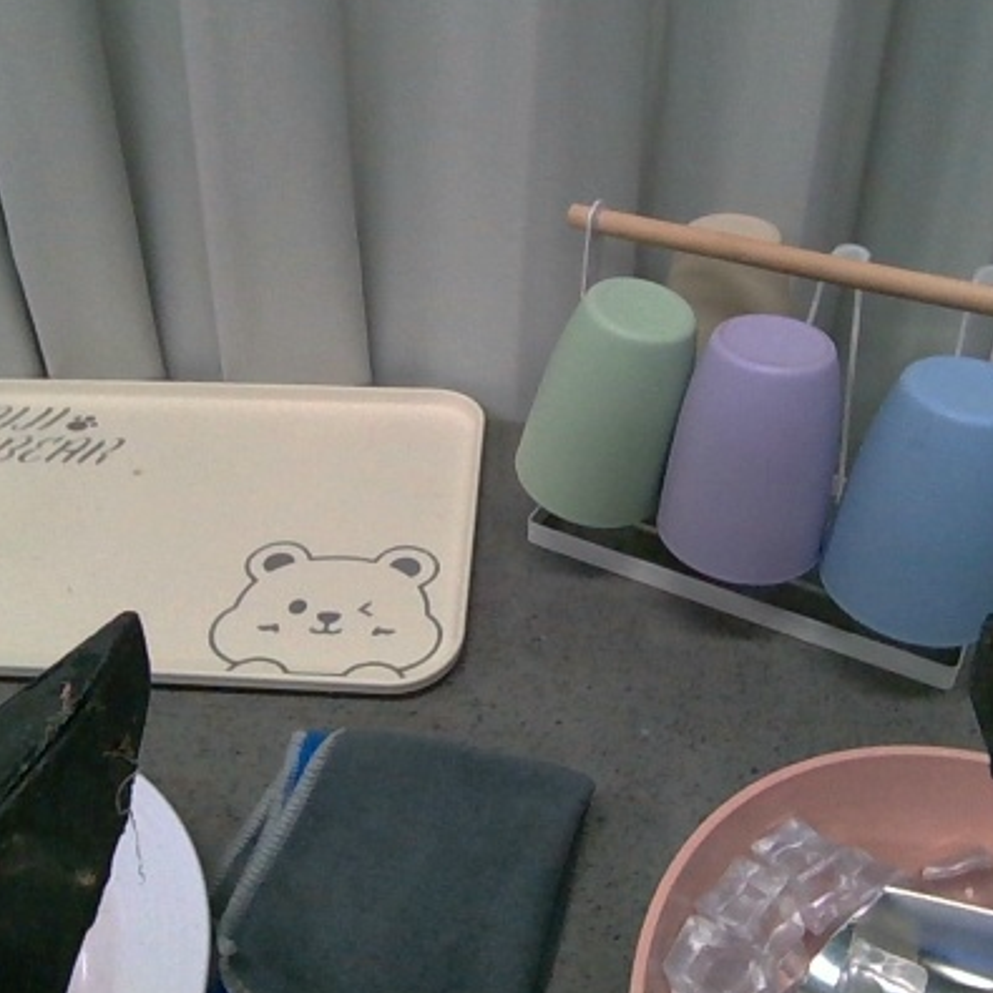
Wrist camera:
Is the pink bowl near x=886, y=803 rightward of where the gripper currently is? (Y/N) Y.
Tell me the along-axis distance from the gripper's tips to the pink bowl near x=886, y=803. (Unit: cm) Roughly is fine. 14 cm.
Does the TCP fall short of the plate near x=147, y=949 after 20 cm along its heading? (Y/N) N.
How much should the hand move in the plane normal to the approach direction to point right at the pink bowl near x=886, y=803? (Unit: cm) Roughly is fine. 13 cm to the right and 20 cm down.
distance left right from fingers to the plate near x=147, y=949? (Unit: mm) 115 mm to the left.
